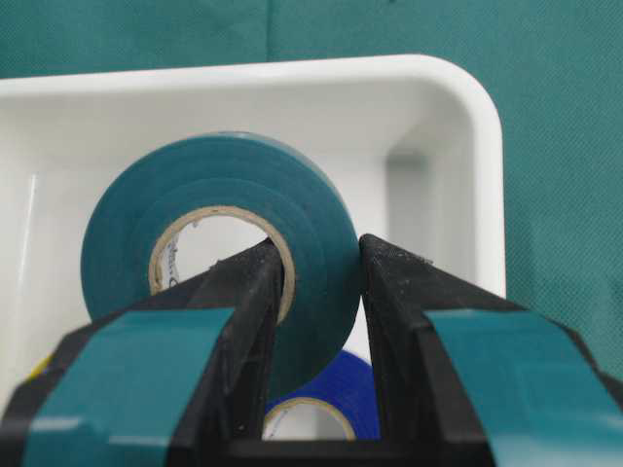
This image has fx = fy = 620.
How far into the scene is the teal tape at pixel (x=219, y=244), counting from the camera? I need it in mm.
256
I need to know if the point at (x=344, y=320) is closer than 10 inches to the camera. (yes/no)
Yes.
